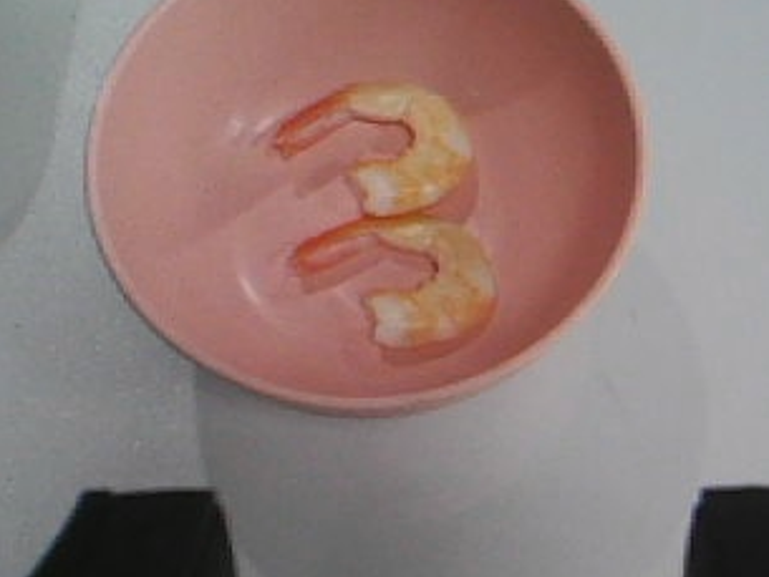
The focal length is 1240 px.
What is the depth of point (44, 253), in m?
0.353
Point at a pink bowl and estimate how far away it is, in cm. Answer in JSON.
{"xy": [313, 11], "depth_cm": 34.0}
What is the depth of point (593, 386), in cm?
33.8
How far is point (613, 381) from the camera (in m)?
0.339
